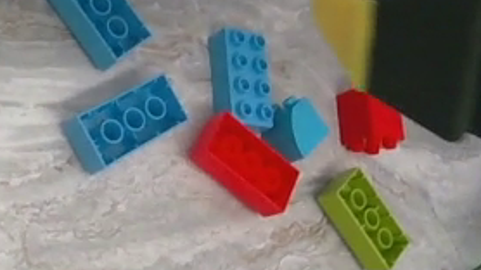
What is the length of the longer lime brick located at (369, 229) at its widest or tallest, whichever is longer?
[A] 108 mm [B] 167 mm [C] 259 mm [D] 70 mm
[D] 70 mm
